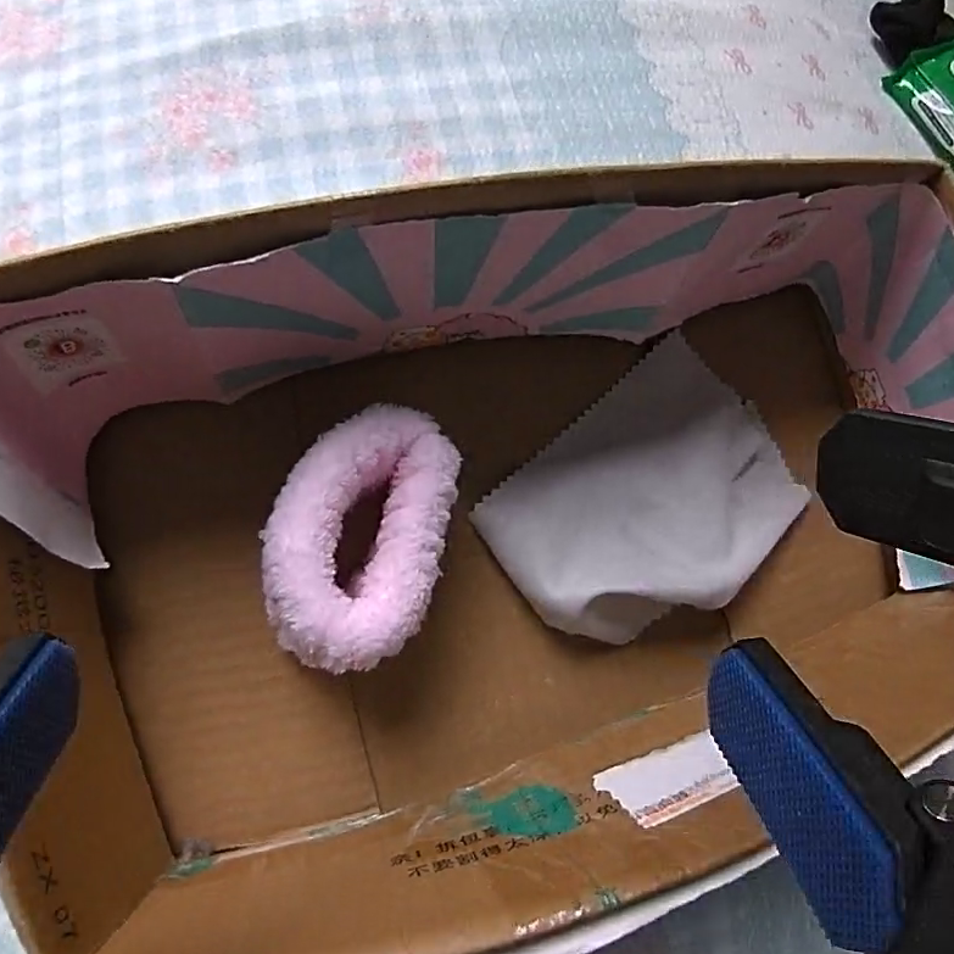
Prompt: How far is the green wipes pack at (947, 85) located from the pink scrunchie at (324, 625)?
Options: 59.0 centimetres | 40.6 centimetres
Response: 40.6 centimetres

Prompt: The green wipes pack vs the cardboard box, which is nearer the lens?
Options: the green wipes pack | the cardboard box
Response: the cardboard box

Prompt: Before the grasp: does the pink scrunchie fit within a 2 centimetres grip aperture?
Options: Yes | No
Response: No

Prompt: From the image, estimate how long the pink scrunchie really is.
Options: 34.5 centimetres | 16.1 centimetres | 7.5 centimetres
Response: 7.5 centimetres

